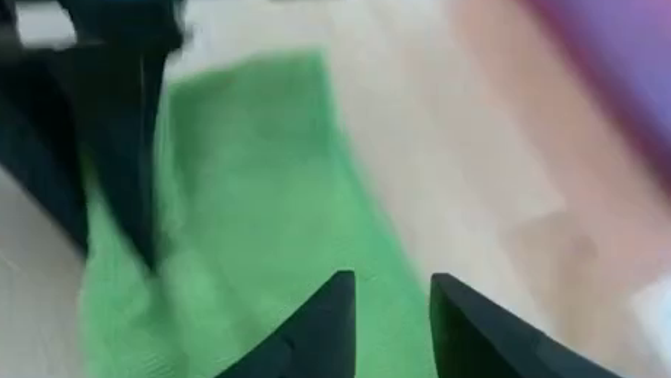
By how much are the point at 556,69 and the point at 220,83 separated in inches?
7.52

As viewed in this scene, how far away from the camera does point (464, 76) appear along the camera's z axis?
24.8 cm

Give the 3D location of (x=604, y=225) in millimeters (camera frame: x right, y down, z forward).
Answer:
(129, 17, 220)

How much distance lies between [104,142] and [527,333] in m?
0.12

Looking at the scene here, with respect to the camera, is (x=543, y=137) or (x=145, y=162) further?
(x=543, y=137)

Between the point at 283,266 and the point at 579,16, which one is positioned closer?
the point at 283,266

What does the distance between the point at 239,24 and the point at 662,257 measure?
230mm

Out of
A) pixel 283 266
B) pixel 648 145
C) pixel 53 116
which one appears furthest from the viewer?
pixel 648 145

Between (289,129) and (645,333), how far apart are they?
6.90 inches

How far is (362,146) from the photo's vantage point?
0.682ft

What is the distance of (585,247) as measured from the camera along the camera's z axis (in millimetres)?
210

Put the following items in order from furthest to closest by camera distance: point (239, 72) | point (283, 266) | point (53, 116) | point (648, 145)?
point (648, 145) → point (239, 72) → point (283, 266) → point (53, 116)

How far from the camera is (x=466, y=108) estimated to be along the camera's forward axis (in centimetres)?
23.6

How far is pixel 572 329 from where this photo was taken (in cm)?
18.6

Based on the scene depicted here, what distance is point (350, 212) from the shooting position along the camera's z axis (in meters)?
0.18

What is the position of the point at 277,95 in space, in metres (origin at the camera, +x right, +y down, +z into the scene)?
(-0.025, -0.040, 0.208)

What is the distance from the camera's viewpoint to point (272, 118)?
0.20m

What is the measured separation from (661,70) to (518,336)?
23.9 cm

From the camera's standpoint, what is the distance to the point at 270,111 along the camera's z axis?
201 millimetres

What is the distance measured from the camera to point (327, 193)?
0.612 ft

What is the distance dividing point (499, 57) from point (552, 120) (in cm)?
4.6

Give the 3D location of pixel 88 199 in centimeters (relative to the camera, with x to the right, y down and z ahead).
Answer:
(-7.5, 0.3, 14.7)

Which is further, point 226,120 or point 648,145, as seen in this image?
point 648,145
